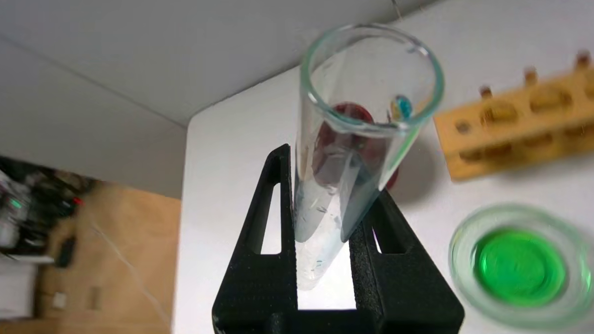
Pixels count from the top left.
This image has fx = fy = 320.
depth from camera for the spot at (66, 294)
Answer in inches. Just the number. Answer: 84.1
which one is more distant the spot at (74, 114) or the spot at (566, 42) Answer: spot at (74, 114)
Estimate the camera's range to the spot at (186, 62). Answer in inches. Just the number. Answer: 18.0
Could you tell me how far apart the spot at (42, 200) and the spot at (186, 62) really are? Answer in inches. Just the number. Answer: 102.9
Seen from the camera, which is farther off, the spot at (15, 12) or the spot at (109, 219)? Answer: spot at (109, 219)
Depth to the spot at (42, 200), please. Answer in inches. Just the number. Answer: 92.2
